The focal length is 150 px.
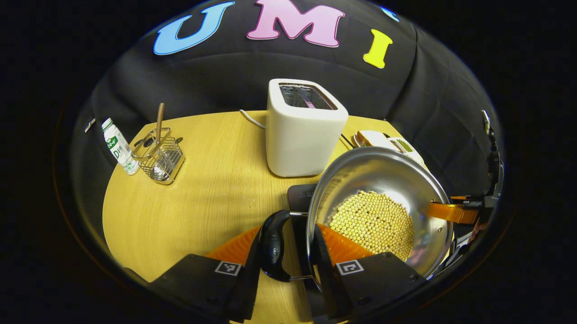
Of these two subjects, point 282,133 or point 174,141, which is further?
point 174,141

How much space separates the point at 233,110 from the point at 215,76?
196 millimetres

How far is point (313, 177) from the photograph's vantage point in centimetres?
30.9

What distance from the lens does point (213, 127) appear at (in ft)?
1.347

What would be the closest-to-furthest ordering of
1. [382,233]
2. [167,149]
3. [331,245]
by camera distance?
[331,245]
[382,233]
[167,149]

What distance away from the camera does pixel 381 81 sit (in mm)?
500

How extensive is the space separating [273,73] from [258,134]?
31.8 cm

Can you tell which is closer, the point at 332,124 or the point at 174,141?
the point at 332,124

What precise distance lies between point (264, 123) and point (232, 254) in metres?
0.420

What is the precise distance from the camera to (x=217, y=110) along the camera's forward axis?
0.543m

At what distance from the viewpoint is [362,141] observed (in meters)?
0.366

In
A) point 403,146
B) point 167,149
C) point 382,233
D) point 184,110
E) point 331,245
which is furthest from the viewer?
point 184,110

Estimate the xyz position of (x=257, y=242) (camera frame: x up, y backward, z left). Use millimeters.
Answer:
(-73, -101, 25)

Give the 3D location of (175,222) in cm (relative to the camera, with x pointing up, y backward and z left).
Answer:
(-12.8, -19.4, 21.5)

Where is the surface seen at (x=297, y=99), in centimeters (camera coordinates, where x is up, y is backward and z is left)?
(15.0, -26.2, -2.1)

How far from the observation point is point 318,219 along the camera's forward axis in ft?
0.529

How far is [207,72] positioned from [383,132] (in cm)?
76.1

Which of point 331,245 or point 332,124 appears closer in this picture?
point 331,245

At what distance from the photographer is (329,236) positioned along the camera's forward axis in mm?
110

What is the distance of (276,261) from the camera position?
8.9 cm

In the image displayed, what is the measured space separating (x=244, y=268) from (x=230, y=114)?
0.533 meters

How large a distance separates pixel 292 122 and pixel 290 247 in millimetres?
218

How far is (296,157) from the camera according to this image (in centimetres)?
24.8
